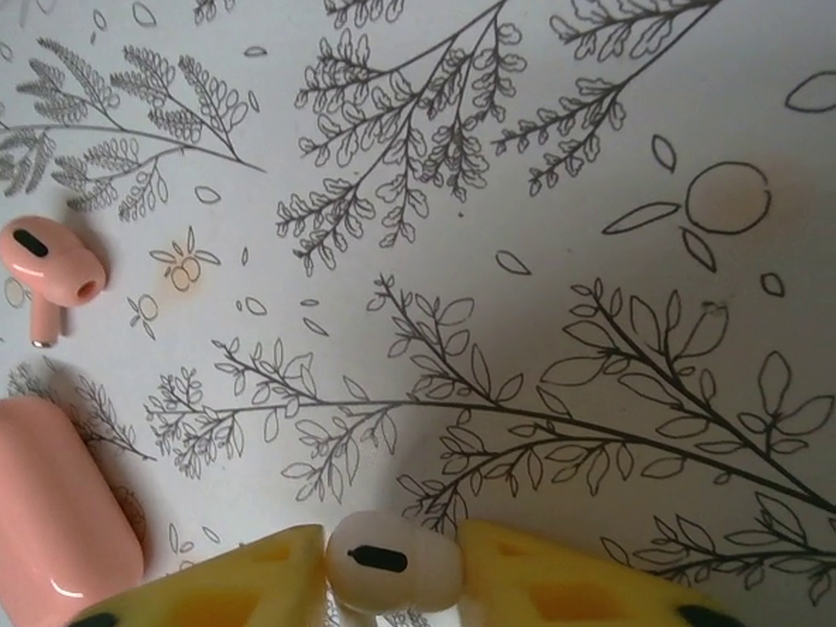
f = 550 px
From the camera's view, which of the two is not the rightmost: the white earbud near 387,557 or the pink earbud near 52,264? the pink earbud
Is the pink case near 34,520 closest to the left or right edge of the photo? left
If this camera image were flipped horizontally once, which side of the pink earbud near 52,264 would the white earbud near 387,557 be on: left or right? left
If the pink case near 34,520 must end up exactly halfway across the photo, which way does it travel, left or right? right
